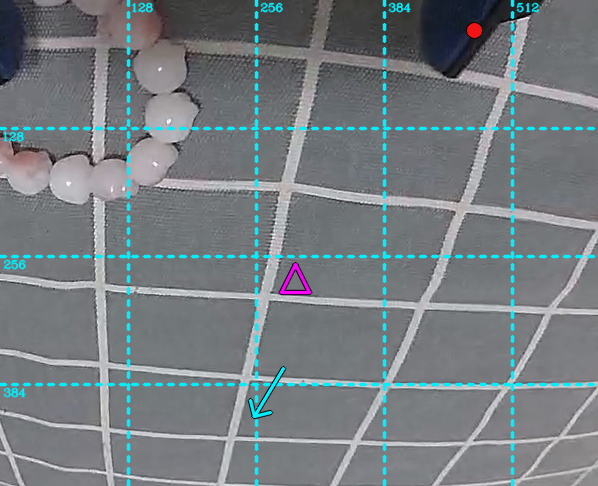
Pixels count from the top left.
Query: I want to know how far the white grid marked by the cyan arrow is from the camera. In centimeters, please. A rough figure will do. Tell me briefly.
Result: 19 centimeters, roughly.
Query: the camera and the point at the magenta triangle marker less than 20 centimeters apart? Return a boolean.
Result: True
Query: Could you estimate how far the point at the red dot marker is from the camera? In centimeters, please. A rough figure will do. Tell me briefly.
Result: It's roughly 9 centimeters from the lens.
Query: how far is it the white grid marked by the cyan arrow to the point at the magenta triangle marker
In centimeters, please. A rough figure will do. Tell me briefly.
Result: I get 7 centimeters.
